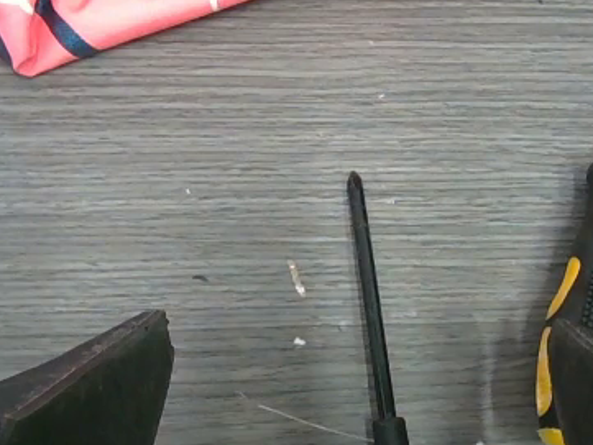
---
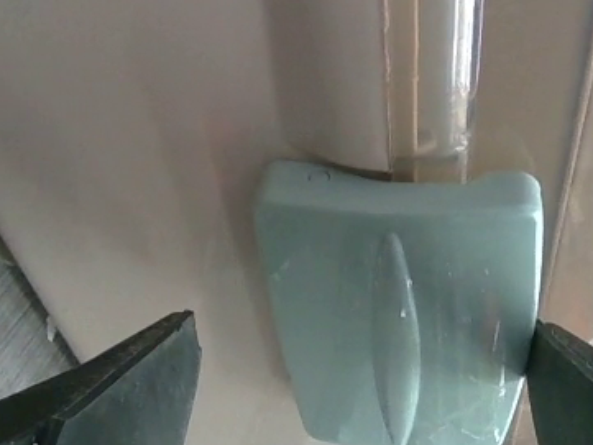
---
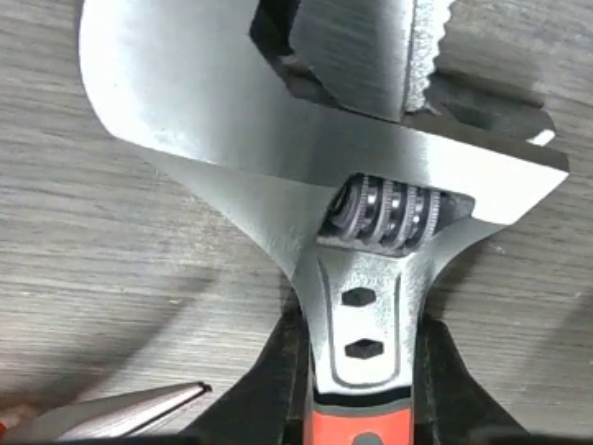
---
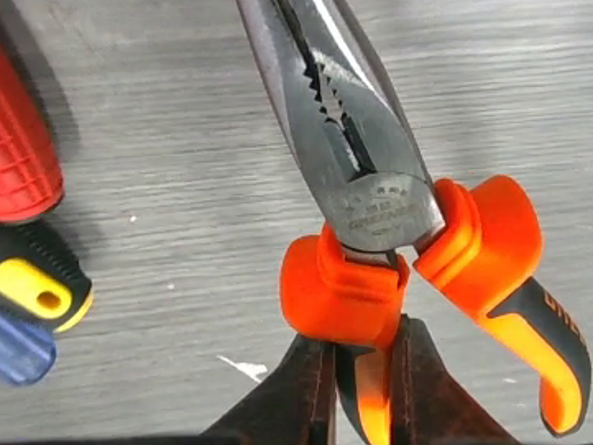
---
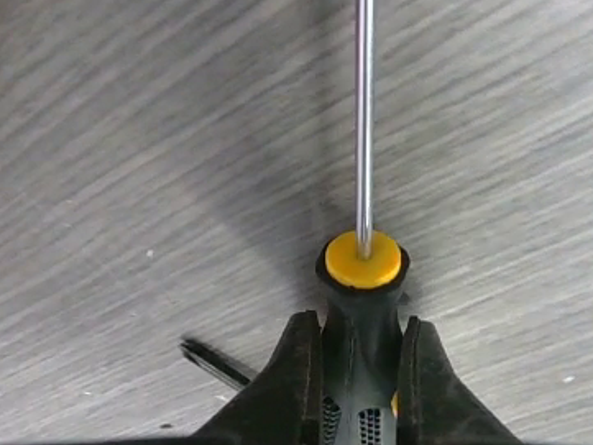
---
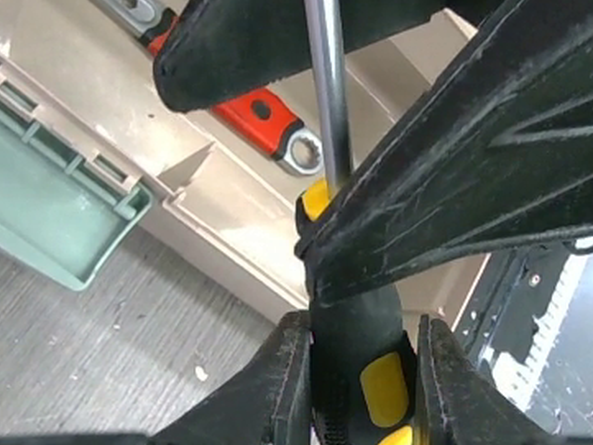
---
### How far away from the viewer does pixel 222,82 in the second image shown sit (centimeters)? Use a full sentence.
The scene depth at pixel 222,82 in the second image shown is 11.4 centimetres.

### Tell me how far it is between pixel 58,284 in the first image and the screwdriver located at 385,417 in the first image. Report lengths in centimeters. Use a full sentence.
The estimated distance from the screwdriver located at 385,417 in the first image to pixel 58,284 in the first image is 9.4 centimetres.

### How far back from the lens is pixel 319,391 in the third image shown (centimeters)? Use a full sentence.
The camera is separated from pixel 319,391 in the third image shown by 15.1 centimetres.

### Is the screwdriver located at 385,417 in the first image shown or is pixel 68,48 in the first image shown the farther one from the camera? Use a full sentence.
Ranking the screwdriver located at 385,417 in the first image shown and pixel 68,48 in the first image shown by depth, the farther comes out as pixel 68,48 in the first image shown.

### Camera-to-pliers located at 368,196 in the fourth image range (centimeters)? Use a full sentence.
As far as I can tell, the pliers located at 368,196 in the fourth image is 10.6 centimetres from the camera.

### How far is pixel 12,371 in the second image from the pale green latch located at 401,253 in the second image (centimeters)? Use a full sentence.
Going straight from pixel 12,371 in the second image to the pale green latch located at 401,253 in the second image covers 12.8 centimetres.

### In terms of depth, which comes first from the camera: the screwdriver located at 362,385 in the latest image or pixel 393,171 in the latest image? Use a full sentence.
Between the screwdriver located at 362,385 in the latest image and pixel 393,171 in the latest image, the lens is nearest to pixel 393,171 in the latest image.

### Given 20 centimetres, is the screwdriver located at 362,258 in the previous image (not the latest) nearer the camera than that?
Yep

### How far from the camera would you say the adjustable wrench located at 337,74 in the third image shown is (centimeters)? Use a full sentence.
From the lens, the adjustable wrench located at 337,74 in the third image shown is about 8.3 centimetres away.

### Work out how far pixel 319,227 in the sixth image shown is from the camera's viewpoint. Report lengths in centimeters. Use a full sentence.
The z-distance from the camera to pixel 319,227 in the sixth image shown is 10.0 centimetres.

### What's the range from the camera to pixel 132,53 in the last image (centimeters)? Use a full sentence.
Along the camera's viewing axis, pixel 132,53 in the last image is 39.6 centimetres out.

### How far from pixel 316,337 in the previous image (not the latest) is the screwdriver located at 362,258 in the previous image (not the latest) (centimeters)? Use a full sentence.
A straight line from the screwdriver located at 362,258 in the previous image (not the latest) to pixel 316,337 in the previous image (not the latest) would be 1.8 centimetres long.

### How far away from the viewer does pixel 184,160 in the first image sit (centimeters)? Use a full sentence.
The camera is separated from pixel 184,160 in the first image by 19.3 centimetres.

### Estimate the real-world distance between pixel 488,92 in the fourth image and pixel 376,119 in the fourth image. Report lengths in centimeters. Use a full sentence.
A string stretched from pixel 488,92 in the fourth image to pixel 376,119 in the fourth image would measure 8.9 centimetres.

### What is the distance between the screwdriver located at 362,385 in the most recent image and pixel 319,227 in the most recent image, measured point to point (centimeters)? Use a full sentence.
Between the screwdriver located at 362,385 in the most recent image and pixel 319,227 in the most recent image, the distance is 4.3 centimetres.

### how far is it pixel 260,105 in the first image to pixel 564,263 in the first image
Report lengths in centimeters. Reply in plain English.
Straight-line distance, pixel 260,105 in the first image to pixel 564,263 in the first image: 10.1 centimetres.

